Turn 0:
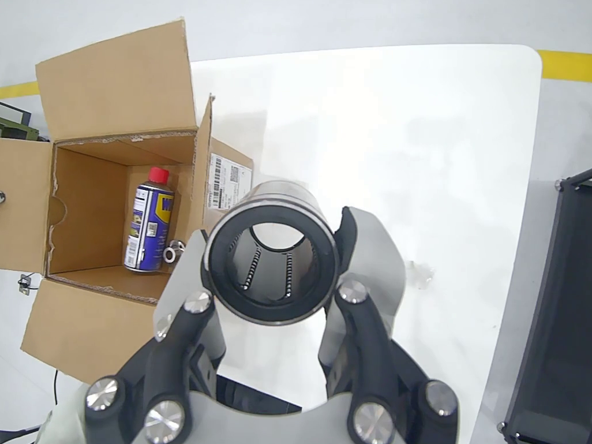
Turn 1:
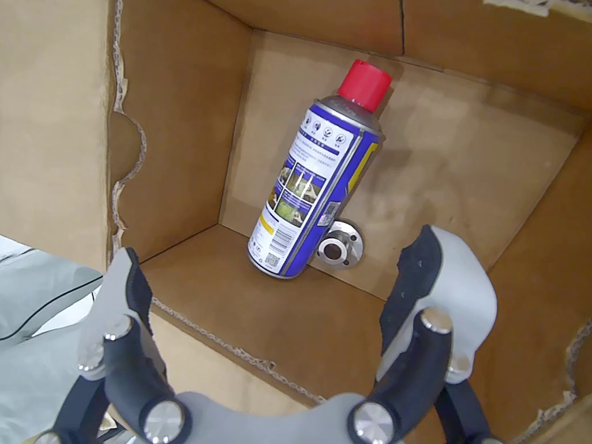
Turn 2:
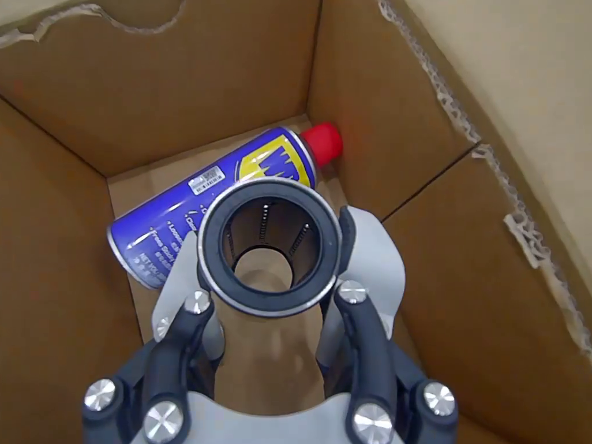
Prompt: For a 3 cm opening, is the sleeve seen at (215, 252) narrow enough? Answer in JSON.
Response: {"value": false}

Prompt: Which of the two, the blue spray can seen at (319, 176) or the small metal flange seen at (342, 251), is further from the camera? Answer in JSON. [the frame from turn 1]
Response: {"value": "small metal flange"}

